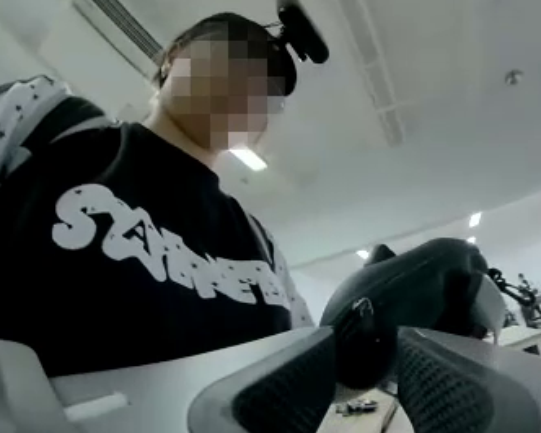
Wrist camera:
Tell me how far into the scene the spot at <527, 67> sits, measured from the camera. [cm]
163 centimeters
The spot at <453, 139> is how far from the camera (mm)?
2529 millimeters
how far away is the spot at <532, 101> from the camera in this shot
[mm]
1805 millimeters
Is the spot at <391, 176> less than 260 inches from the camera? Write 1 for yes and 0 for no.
1
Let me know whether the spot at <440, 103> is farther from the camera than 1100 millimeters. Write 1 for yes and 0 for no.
1
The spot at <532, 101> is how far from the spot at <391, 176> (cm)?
230 centimeters
